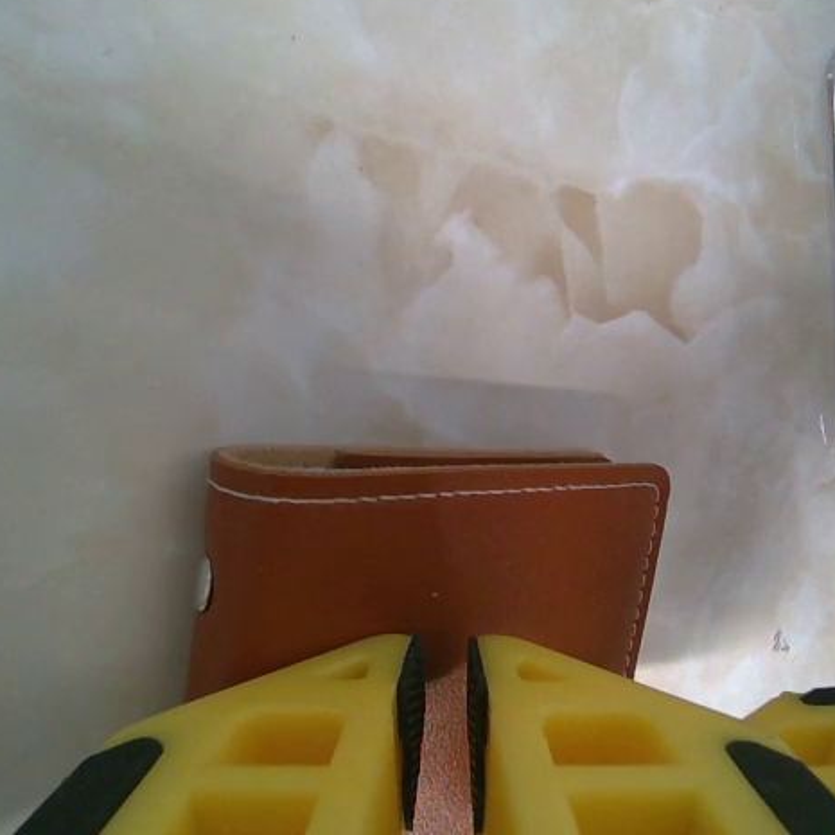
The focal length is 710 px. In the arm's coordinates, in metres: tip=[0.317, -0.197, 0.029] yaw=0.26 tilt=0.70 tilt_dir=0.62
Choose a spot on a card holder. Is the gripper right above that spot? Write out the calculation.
Card holder: pixel (431, 548)
Where the gripper would land: (432, 659)
Offset right in the image ≈ -0.001 m
Offset up in the image ≈ 0.017 m
Image right, in the arm's axes = (cos(yaw), sin(yaw)) = (cos(0.26), sin(0.26)) = (0.966, 0.257)
Image up, in the arm's axes = (-sin(yaw), cos(yaw)) = (-0.257, 0.966)
Move = offset right · image right + offset up · image up = -0.001 · (0.966, 0.257) + 0.017 · (-0.257, 0.966) = (-0.005, 0.016) m
Target = tip + move = (0.317, -0.197) + (-0.005, 0.016) = (0.312, -0.181) m
Length of the move = √((-0.005)² + 0.016²) = 0.017 m
Lined up (within 0.02 m)? 0.017 < 0.02, so yes
